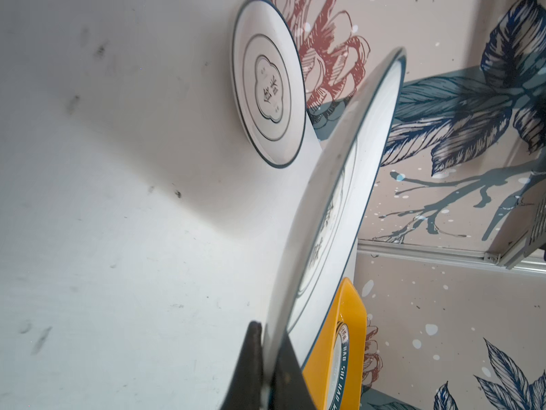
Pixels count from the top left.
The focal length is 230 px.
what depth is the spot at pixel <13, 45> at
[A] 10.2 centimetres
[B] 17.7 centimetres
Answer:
[A]
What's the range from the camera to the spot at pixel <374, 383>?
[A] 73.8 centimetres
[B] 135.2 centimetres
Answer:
[A]
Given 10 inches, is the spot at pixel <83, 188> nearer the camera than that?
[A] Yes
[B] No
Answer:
[A]
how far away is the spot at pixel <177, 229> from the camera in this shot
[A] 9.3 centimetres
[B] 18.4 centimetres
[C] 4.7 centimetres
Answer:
[B]
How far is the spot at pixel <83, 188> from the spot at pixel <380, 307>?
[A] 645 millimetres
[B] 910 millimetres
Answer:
[B]
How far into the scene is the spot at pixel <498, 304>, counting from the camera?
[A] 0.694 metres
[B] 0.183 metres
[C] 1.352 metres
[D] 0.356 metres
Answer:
[A]
